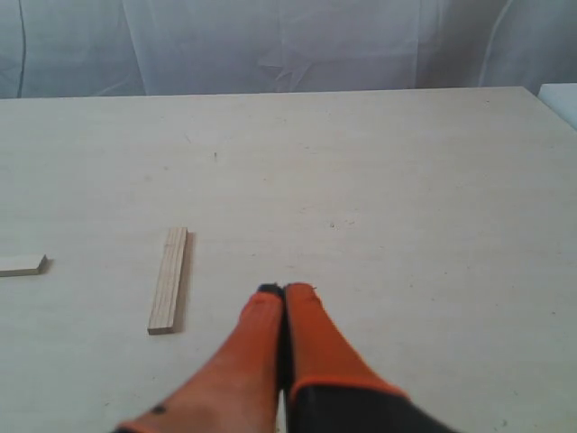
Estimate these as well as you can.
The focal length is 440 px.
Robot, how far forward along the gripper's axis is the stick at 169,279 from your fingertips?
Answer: 0.210 m.
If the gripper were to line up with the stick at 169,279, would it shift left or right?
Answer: Left.
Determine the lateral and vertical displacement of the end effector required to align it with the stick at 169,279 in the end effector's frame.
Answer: Left: 0.091 m; down: 0.112 m.
